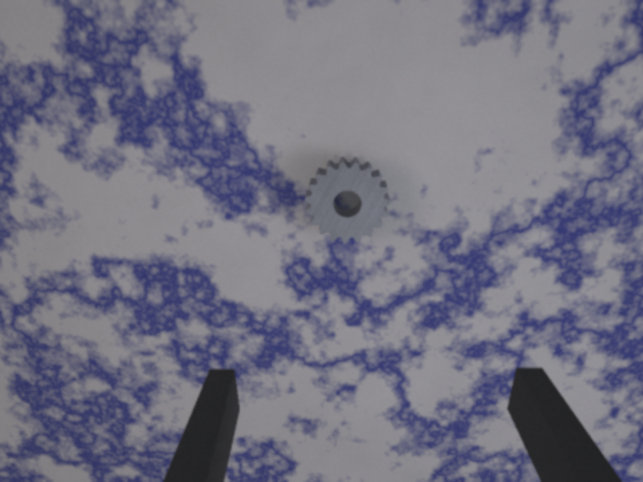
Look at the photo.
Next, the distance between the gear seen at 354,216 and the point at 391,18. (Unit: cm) 8.4 cm
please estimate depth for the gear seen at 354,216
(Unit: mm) 209 mm
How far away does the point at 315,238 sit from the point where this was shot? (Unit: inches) 8.9 in
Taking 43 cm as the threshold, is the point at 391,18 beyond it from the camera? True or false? false
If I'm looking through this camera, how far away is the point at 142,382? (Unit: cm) 26.9 cm
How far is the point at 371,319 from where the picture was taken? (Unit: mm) 244 mm
